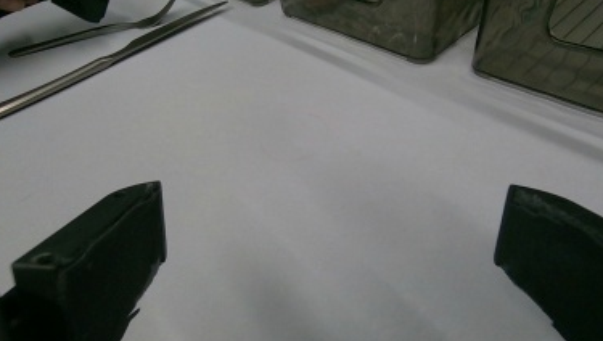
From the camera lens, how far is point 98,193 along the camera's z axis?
194 millimetres

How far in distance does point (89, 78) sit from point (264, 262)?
24.6cm

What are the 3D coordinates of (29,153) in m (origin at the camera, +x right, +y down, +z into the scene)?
(-0.184, -0.011, 0.231)

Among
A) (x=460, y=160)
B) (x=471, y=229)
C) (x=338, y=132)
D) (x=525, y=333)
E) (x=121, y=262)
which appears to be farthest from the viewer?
(x=338, y=132)

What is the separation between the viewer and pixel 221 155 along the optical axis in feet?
0.649

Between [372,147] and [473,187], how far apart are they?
5.1cm

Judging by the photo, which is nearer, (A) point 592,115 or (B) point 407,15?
(A) point 592,115

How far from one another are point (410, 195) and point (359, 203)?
2.3 cm

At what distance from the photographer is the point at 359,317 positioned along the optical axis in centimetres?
12.7

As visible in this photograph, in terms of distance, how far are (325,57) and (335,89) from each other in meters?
0.041

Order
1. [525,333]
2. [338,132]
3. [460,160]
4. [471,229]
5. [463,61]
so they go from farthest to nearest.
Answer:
1. [463,61]
2. [338,132]
3. [460,160]
4. [471,229]
5. [525,333]

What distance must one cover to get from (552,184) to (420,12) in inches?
4.62

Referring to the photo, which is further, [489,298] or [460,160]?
[460,160]

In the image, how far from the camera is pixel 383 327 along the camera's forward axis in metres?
0.124

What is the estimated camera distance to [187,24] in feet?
1.060

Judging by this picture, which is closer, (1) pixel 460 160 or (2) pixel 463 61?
(1) pixel 460 160

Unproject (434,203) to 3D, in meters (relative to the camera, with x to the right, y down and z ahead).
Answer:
(0.058, 0.014, 0.154)

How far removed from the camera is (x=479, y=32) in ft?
0.644

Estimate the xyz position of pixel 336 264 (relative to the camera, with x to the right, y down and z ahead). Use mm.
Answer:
(14, 38, 142)

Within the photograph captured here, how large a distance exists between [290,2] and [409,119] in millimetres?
162

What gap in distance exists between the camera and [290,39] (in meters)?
0.274

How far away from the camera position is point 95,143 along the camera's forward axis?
0.226m

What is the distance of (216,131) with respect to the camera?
0.699 ft
